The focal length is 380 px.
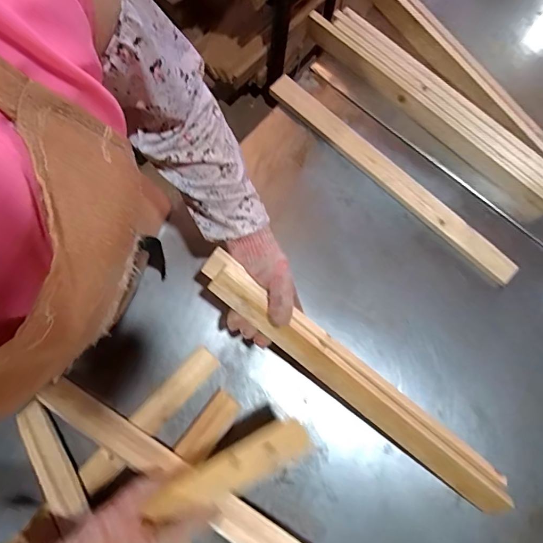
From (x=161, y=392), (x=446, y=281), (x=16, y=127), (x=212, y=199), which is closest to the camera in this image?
(x=16, y=127)

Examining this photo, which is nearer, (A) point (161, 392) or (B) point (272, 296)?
(B) point (272, 296)

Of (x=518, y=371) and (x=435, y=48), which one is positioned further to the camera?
(x=435, y=48)

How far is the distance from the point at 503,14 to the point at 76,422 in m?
1.130

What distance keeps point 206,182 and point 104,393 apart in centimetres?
33.1

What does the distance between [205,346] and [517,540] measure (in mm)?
503

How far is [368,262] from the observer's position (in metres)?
0.604

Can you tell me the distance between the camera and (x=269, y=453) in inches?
16.46

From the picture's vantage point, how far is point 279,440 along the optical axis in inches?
16.72

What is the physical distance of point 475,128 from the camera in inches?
25.29

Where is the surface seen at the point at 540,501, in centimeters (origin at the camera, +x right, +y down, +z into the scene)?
(37.6, 32.1, 53.5)

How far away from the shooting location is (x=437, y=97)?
0.641 metres

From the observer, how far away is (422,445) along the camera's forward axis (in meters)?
0.494

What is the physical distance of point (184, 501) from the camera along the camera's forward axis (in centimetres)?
41.5

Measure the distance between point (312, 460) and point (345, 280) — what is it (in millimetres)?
269

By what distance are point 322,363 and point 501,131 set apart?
1.587ft

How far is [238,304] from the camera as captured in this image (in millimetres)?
477

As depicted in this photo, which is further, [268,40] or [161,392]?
[268,40]

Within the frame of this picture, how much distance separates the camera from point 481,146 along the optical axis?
63.9cm

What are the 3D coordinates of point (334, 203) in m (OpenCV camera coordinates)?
(0.102, -0.111, 0.633)

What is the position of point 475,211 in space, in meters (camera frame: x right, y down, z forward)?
(0.326, -0.096, 0.626)

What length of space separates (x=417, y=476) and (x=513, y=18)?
3.070ft

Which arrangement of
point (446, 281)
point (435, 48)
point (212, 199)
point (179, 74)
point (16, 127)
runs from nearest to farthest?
point (16, 127)
point (179, 74)
point (212, 199)
point (446, 281)
point (435, 48)
